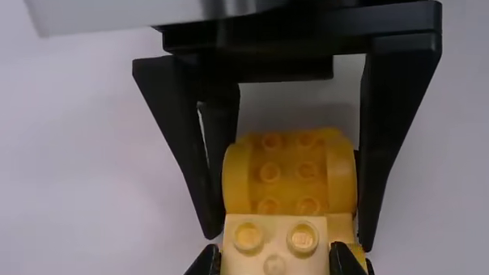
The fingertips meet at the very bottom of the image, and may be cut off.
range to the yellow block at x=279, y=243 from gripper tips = 0.009 m
